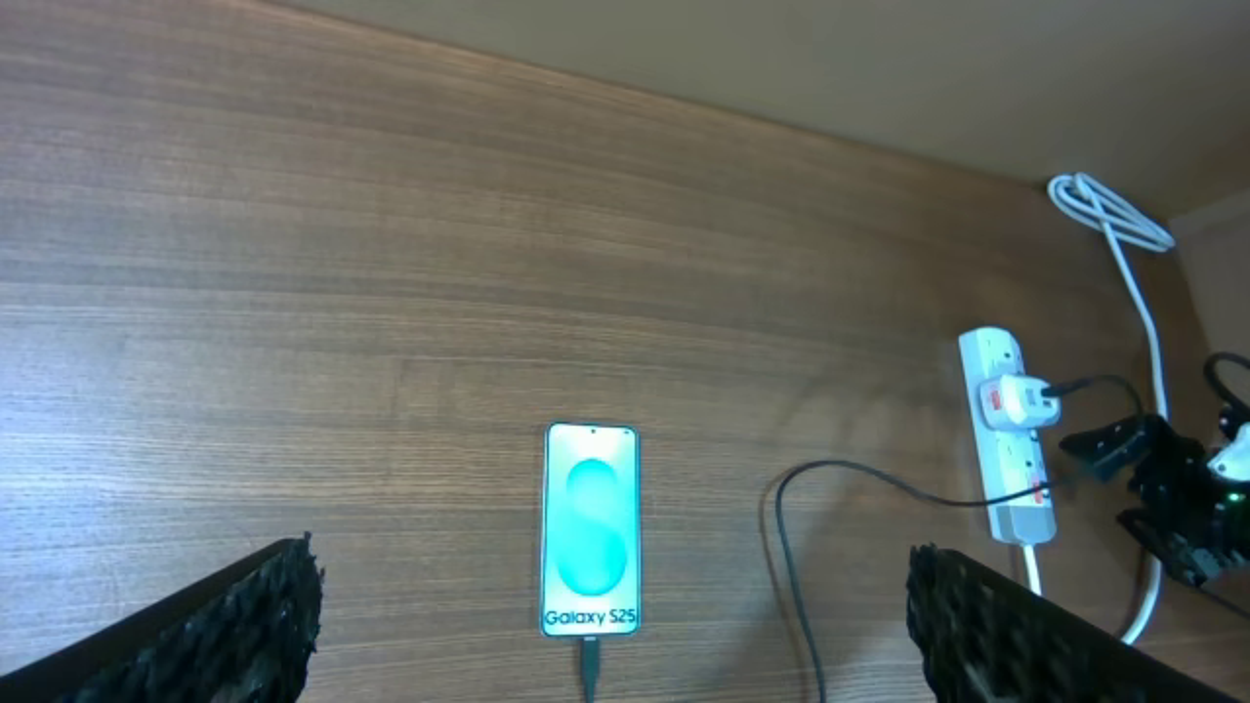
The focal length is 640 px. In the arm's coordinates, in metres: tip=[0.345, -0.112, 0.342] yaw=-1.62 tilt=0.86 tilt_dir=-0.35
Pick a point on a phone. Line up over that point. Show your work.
Phone: pixel (592, 465)
Going straight down, the gripper lands at: (441, 582)
Error right in the picture: about 0.099 m
Error up in the picture: about 0.082 m
Picture right, in the arm's axes = (cos(yaw), sin(yaw)) = (cos(-1.62), sin(-1.62)) = (-0.049, -0.999)
Picture up, in the arm's axes = (-sin(yaw), cos(yaw)) = (0.999, -0.049)
Move = error right * picture right + error up * picture up = 0.099 * (-0.049, -0.999) + 0.082 * (0.999, -0.049) = (0.077, -0.103) m
Goal = tip + move = (0.345, -0.112) + (0.077, -0.103) = (0.422, -0.215) m
Distance to move = sqrt(0.077^2 + (-0.103)^2) = 0.129 m
Lined up to begin with (within 0.02 m)? 0.129 >= 0.02, so no
